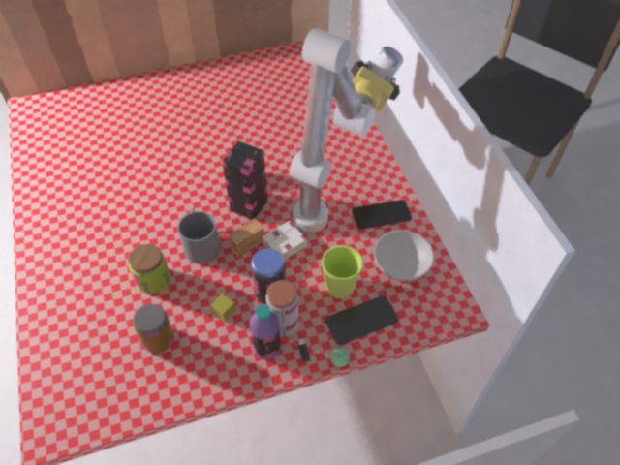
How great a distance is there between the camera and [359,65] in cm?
150.6

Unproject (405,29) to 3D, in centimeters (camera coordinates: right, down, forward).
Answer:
(25.4, -54.1, 158.4)

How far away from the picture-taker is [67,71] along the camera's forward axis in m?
1.782

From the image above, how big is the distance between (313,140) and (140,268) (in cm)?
47.1

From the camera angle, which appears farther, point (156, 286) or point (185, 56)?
point (185, 56)

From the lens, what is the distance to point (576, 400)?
2.063 metres

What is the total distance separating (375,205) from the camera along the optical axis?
1533 mm

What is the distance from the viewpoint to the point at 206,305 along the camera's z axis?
1.364 m

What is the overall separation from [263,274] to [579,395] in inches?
55.26

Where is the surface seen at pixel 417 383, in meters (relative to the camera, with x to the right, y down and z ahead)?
(0.378, 0.532, 2.099)

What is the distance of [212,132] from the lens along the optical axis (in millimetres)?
1706

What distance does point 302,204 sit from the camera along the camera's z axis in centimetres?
144.3

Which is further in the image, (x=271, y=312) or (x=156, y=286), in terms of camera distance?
(x=156, y=286)

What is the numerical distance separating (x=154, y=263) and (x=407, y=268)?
0.587 m

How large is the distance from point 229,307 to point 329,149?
0.578 metres

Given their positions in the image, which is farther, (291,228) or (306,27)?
(306,27)

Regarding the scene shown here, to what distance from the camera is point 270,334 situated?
3.930ft
